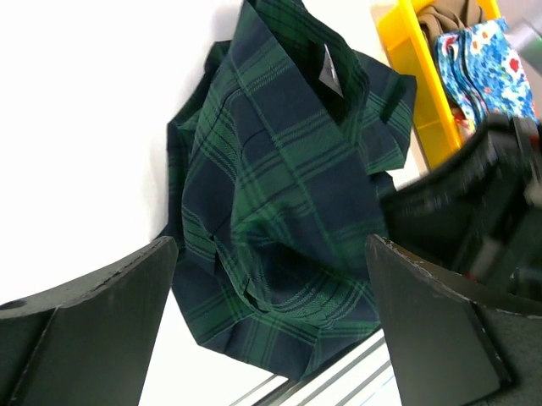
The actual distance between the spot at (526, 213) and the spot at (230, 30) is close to 34 cm.
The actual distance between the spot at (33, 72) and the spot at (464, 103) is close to 50 cm.
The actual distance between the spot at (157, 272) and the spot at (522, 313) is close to 11 cm.
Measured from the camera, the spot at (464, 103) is 46 cm away.
